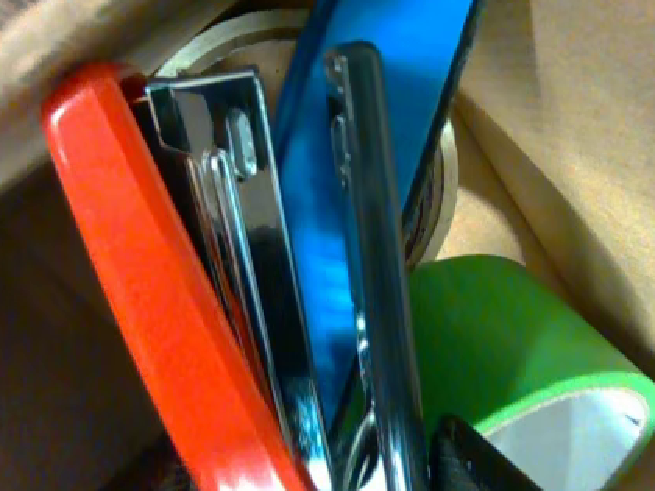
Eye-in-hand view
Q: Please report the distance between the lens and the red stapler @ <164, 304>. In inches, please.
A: It's roughly 2.5in from the lens.
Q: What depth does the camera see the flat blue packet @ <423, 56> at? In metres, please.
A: The depth is 0.076m.
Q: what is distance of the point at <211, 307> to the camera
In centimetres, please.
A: 6.3cm, roughly.
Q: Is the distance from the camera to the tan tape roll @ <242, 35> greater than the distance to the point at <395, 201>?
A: Yes
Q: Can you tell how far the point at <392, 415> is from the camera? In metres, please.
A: Looks like 0.073m.
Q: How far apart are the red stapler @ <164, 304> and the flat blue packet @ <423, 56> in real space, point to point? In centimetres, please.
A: Best guess: 5.1cm.
